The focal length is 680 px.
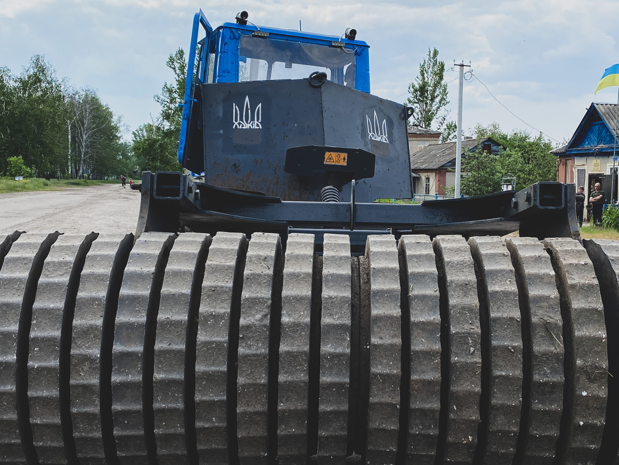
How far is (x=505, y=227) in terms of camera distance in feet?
12.1

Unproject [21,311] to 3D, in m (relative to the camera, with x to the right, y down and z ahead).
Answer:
(-0.96, 0.26, 2.33)

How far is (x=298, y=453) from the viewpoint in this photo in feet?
7.69

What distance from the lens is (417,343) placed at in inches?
88.4

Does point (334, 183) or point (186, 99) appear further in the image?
point (186, 99)

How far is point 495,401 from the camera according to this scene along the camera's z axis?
2232 mm

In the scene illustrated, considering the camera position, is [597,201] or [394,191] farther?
[597,201]

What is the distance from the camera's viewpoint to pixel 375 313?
2291 millimetres

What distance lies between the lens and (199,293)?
2.42 m

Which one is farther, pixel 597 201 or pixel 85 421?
pixel 597 201

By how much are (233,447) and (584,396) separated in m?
1.20

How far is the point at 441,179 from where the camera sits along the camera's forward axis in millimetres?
55591

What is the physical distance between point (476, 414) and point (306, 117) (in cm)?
268

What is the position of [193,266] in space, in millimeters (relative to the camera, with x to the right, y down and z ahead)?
(-409, 121, 2436)

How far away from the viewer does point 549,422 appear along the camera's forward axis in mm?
2237

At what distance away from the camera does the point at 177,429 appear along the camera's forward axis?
2.31 meters

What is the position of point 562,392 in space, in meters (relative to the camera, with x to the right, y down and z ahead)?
(0.85, 0.53, 2.23)

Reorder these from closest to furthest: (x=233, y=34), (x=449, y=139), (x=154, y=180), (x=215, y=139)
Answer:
1. (x=154, y=180)
2. (x=215, y=139)
3. (x=233, y=34)
4. (x=449, y=139)

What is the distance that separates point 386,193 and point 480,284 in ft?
8.06

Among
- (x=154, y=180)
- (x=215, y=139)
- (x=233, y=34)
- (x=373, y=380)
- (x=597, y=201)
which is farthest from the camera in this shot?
(x=597, y=201)

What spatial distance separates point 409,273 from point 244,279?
1.90ft

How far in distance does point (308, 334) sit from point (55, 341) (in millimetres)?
830

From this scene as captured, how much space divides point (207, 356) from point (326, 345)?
40 centimetres
